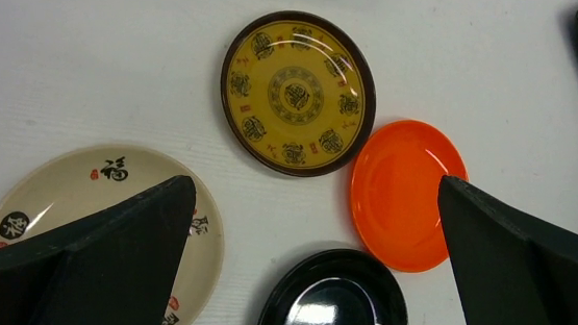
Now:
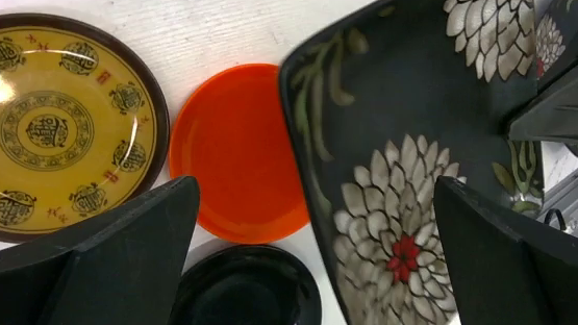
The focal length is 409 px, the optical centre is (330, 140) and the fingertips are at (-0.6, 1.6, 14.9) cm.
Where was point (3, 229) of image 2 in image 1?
[244, 138]
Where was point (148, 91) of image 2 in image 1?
[365, 107]
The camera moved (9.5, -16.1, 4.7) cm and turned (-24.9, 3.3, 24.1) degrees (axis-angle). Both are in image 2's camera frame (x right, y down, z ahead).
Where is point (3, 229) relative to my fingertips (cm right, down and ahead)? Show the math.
Match in image 1: (244, 138)
Lens distortion: small
Corrected for the turn = (244, 138) rotated by (24.9, -3.3, -24.1) degrees = (179, -1)
Shift in y = -1 − 229 = -230 px
Pixels from centre = -1 − 140 = -141 px
Depth = (focal length × move down − pixels from centre × move ahead) / shift = (409 × (-16.1) − (-141) × 4.7) / (-230) = (-6584.9 − (-662.7)) / (-230) = -5922.2 / (-230) = 25.7 cm
Right of the camera ≈ -20.9 cm
Down from the camera ≈ 5.7 cm
Offset = (right, down, depth) − fingertips = (-20.9, 5.7, 25.7) − (-0.6, 1.6, 14.9) = (-20.3, 4.1, 10.8) cm
Between the fingers? no
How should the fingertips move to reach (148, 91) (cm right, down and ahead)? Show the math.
Match in image 1: (365, 107)
Lens distortion: small
Corrected for the turn = (365, 107) rotated by (24.9, -3.3, -24.1) degrees = (285, -94)
Shift in y = -94 − 91 = -185 px
Pixels from centre = -94 − 140 = -234 px
Depth = (focal length × move down − pixels from centre × move ahead) / shift = (409 × (-16.1) − (-234) × 4.7) / (-185) = (-6584.9 − (-1099.8)) / (-185) = -5485.1 / (-185) = 29.6 cm
Right of the camera = (x − centre x) × depth / focal length = (148 − 330) × 29.6 / 409 = -13.2 cm
Down from the camera = (y − centre y) × depth / focal length = (91 − 140) × 29.6 / 409 = -3.5 cm
Offset = (right, down, depth) − fingertips = (-13.2, -3.5, 29.6) − (-0.6, 1.6, 14.9) = (-12.6, -5.1, 14.7) cm
Between the fingers? no
